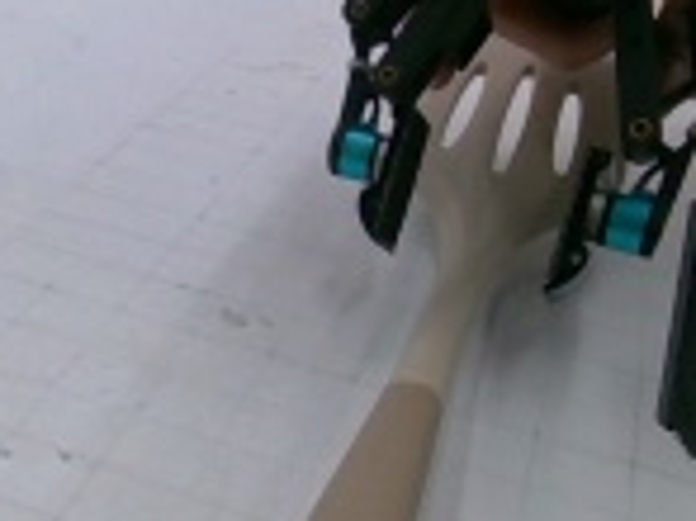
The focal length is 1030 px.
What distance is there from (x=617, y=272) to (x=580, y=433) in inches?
3.46

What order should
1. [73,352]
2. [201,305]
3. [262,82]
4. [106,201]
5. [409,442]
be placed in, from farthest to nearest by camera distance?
[262,82] > [106,201] > [201,305] > [73,352] > [409,442]

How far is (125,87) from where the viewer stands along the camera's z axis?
430 mm

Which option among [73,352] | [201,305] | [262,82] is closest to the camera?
[73,352]

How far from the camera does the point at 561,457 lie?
271 millimetres

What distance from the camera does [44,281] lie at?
0.302 m

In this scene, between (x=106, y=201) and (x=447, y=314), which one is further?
(x=106, y=201)

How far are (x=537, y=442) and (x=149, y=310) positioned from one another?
0.112 m

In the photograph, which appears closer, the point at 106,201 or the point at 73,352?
the point at 73,352

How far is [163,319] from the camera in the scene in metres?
0.295

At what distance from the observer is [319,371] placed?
285 mm

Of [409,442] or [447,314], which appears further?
[447,314]

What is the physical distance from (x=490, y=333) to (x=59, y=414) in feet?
0.423

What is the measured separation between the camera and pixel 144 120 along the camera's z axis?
0.405 m

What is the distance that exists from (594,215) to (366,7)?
85 millimetres

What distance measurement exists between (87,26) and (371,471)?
0.326 m

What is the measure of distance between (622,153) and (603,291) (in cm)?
7.7

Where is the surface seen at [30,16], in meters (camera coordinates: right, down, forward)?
(-0.158, -0.122, 0.490)

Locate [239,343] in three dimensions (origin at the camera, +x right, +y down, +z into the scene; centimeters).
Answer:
(-3.1, 2.3, 29.1)

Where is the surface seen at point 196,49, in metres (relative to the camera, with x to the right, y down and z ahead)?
(-0.072, -0.099, 0.474)

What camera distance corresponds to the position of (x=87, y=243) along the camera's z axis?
324mm

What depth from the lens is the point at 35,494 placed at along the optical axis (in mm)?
232

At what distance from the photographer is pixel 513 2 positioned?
306 mm
